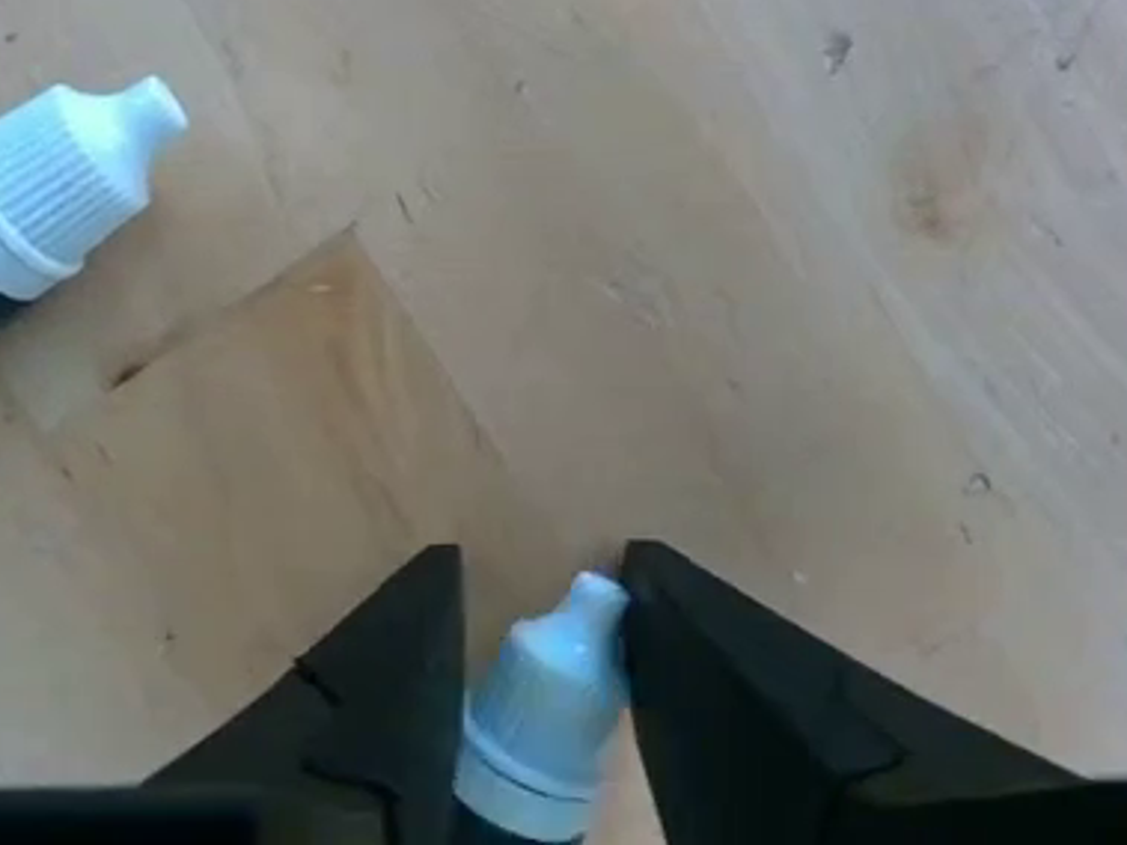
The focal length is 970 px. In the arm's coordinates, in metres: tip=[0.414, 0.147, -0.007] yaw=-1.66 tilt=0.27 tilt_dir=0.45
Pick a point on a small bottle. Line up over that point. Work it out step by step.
Small bottle: at (530, 733)
Spot straight below the gripper: (565, 593)
Error right in the picture ≈ -0.002 m
Error up in the picture ≈ -0.010 m
Picture right, in the arm's axes = (cos(yaw), sin(yaw)) = (cos(-1.66), sin(-1.66)) = (-0.089, -0.996)
Picture up, in the arm's axes = (-sin(yaw), cos(yaw)) = (0.996, -0.089)
Move = error right · picture right + error up · picture up = -0.002 · (-0.089, -0.996) + (-0.010) · (0.996, -0.089) = (-0.010, 0.003) m
Goal = tip + move = (0.414, 0.147) + (-0.010, 0.003) = (0.404, 0.150) m
Distance to move = √((-0.010)² + 0.003²) = 0.010 m
Already lined up (within 0.02 m)? 0.010 < 0.02, so yes
